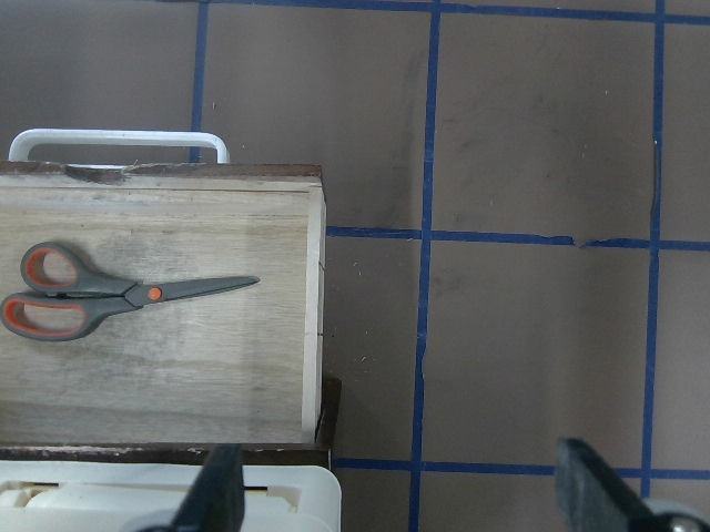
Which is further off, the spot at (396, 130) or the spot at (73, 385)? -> Looks like the spot at (396, 130).
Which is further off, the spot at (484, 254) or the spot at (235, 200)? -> Looks like the spot at (484, 254).
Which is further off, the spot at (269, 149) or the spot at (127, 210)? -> Looks like the spot at (269, 149).
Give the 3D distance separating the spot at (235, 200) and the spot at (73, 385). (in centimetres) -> Somewhere around 19.5cm.
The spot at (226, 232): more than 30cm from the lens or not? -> yes
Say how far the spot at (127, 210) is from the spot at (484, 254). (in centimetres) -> My estimate is 34.1cm.
